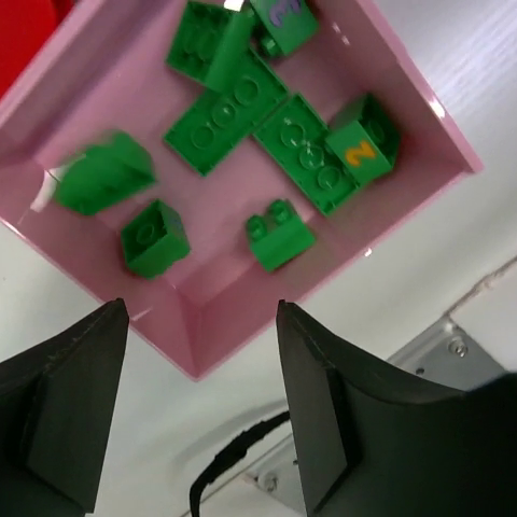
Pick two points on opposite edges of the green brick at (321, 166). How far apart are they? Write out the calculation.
True size ≈ 6.1 cm
Edge pixels: (274, 113), (348, 197)
Size in pixels = √((348 − 274)² + (197 − 113)²) = 112 px
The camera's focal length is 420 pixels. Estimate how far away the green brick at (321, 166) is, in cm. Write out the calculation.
Distance = focal length × true size / size in pixels = 420 × 6.1 / 112 = 22.9 cm
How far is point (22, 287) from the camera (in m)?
0.276
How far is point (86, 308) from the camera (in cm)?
28.2
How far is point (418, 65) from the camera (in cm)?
21.9
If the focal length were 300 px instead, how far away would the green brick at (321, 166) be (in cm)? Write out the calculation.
Distance = focal length × true size / size in pixels = 300 × 6.1 / 112 = 16.3 cm
